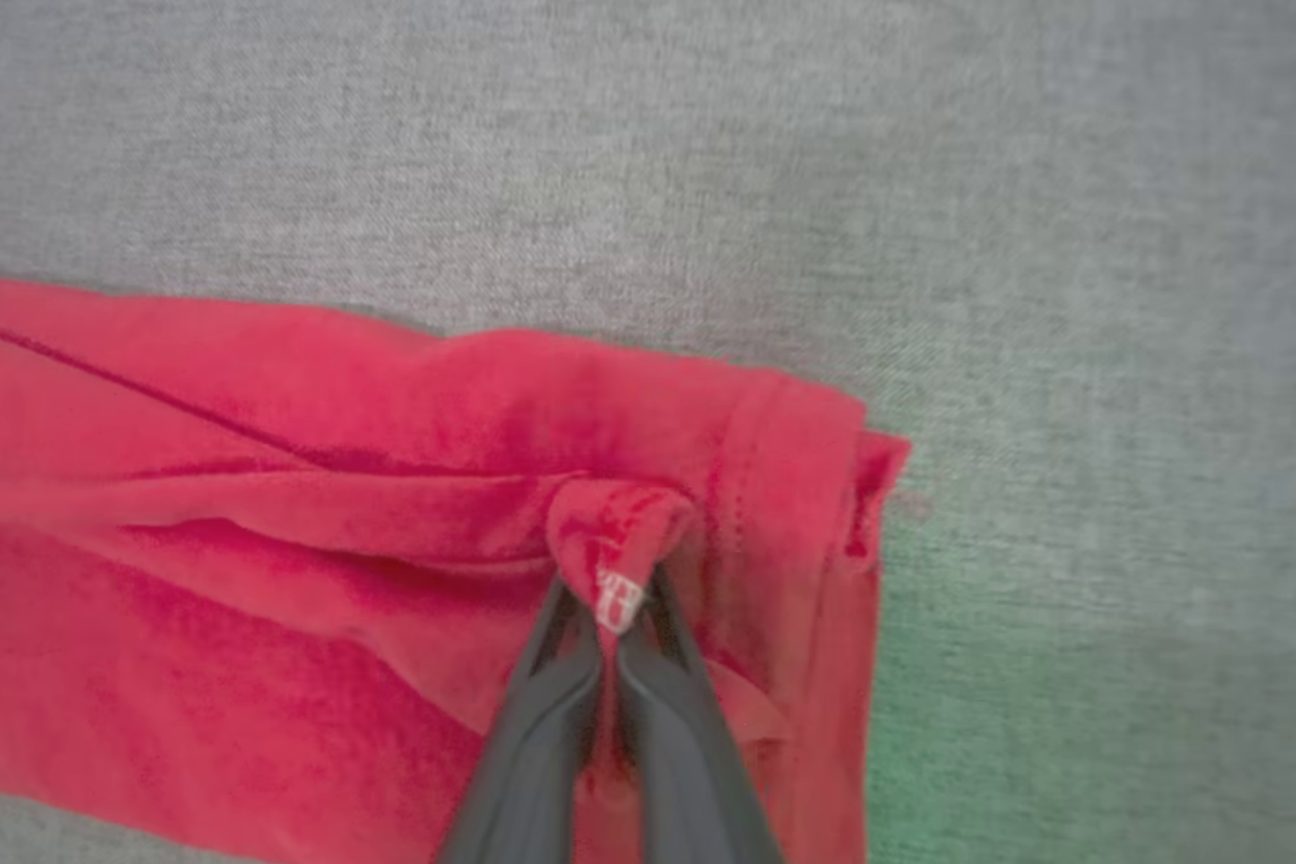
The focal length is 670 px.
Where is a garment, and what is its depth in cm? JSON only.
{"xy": [151, 537], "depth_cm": 11.6}
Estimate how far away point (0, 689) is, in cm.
12.6
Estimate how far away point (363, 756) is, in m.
0.112
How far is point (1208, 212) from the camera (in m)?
0.110
